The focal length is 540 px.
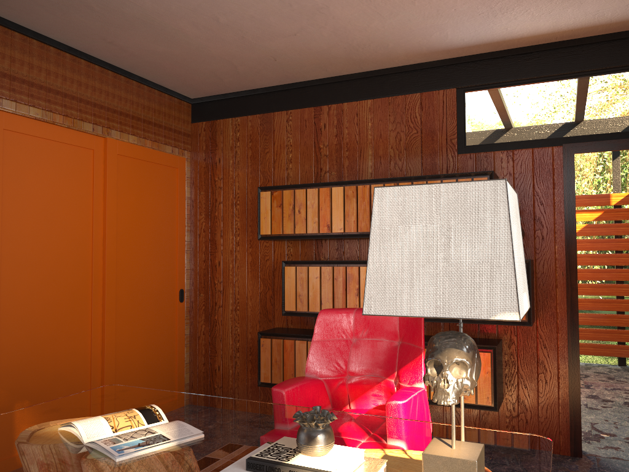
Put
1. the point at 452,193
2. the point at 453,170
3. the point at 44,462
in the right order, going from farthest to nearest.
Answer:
1. the point at 453,170
2. the point at 44,462
3. the point at 452,193

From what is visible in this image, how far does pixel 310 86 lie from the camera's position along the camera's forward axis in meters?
4.17

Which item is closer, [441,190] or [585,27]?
[441,190]

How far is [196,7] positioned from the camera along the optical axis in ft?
9.68

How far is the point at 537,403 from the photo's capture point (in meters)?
3.43

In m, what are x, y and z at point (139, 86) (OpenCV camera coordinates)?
(-1.31, -1.11, 4.07)

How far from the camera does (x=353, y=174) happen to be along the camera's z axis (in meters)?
4.00

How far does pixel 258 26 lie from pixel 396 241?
2.45 m

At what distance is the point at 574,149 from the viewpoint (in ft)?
11.1

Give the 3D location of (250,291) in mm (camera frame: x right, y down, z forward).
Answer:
(-510, 442, 4331)

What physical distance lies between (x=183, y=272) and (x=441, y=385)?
3.60 m

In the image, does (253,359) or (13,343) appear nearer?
(13,343)

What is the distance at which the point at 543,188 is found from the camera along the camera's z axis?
3.46m

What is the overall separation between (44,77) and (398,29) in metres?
2.16

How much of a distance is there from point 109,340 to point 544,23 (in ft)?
11.3

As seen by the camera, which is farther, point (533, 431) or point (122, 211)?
point (122, 211)

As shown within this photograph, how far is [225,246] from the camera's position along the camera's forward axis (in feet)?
14.6

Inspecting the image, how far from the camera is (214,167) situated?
178 inches

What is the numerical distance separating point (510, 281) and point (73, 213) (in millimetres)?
3196

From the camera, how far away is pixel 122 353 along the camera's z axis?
3888 mm

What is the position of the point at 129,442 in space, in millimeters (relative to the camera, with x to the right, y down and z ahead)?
(-566, 630, 1664)

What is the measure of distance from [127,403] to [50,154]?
1.92 metres

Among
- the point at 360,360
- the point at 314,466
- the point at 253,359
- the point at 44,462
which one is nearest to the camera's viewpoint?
the point at 314,466
